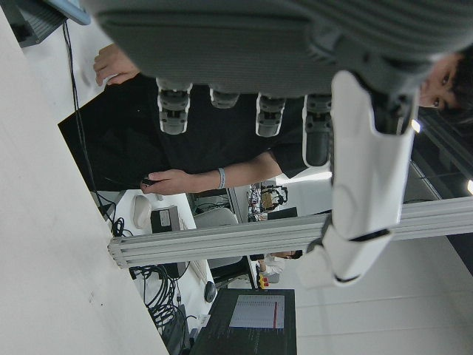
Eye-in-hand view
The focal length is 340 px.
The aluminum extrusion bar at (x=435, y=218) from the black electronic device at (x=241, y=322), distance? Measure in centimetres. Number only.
80.6
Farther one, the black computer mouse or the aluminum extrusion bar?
black computer mouse
